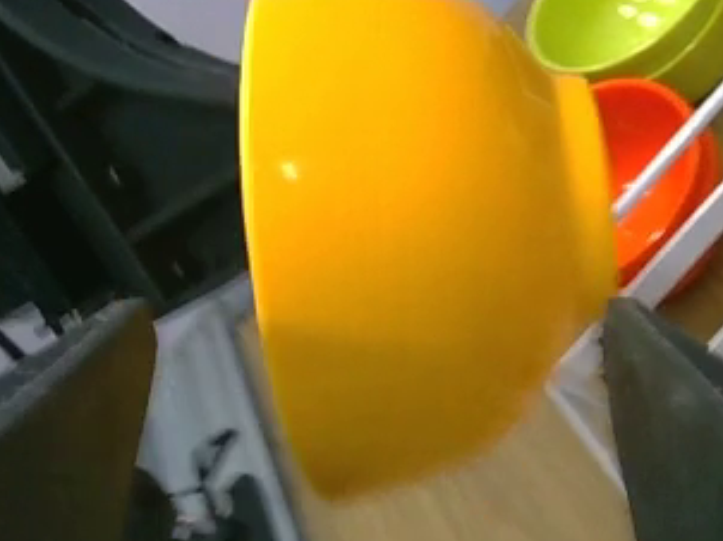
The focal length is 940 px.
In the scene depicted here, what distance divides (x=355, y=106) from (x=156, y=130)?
0.108 metres

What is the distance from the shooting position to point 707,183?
388mm

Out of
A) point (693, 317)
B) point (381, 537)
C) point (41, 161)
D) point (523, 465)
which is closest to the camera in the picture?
point (41, 161)

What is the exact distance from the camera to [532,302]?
155mm

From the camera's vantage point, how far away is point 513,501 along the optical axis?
461 millimetres

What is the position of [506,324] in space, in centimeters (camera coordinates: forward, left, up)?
(15.4, -2.4, -0.9)

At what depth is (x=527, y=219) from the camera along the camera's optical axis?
0.501ft

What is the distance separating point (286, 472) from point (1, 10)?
1.409 ft

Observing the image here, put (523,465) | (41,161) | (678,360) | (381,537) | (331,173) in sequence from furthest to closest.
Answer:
(381,537) > (523,465) > (41,161) > (331,173) > (678,360)

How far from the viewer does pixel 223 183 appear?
0.245 m

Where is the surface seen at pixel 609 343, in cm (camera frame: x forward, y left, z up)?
(14.3, -3.8, -1.1)

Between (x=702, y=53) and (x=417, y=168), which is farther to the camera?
(x=702, y=53)

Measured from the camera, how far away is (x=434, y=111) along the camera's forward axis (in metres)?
0.148

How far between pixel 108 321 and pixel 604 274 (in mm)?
84

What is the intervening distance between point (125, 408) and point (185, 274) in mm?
119

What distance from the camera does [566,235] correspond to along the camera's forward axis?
0.522 ft

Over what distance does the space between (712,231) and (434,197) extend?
0.655ft

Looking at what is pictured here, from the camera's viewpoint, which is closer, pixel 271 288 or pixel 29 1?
pixel 271 288

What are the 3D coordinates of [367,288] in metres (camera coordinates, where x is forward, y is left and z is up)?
(0.146, -0.001, -0.003)

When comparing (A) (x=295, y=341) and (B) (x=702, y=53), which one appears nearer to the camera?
(A) (x=295, y=341)

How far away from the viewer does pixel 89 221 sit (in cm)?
24.7

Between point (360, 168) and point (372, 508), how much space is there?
41.5 cm

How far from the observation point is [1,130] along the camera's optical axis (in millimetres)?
232
